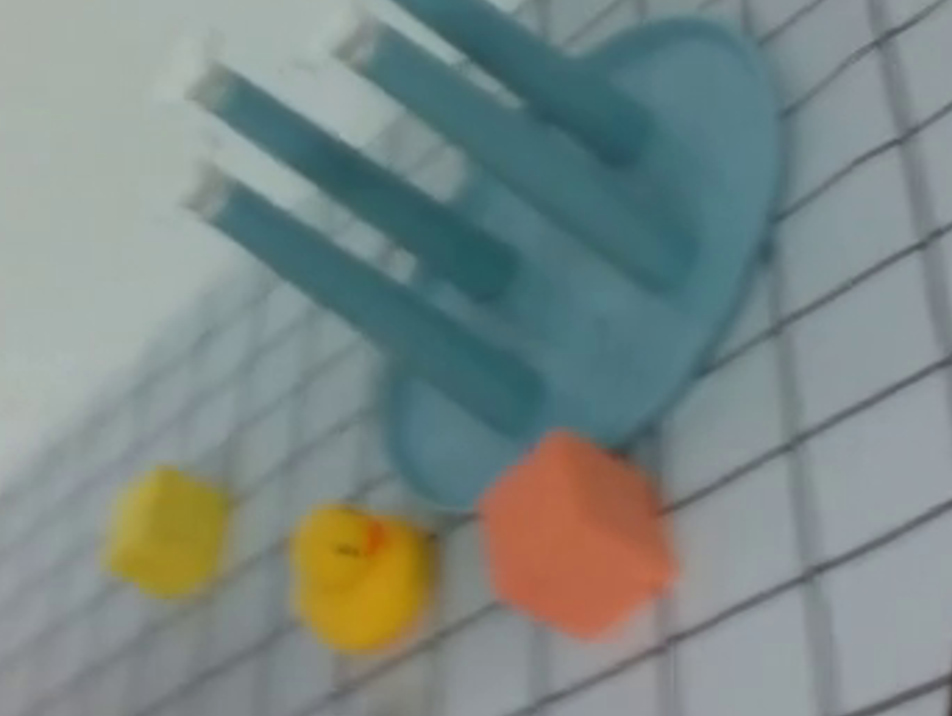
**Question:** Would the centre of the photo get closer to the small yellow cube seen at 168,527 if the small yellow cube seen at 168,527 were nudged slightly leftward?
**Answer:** no

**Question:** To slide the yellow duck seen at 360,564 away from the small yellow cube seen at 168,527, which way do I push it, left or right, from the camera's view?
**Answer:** right

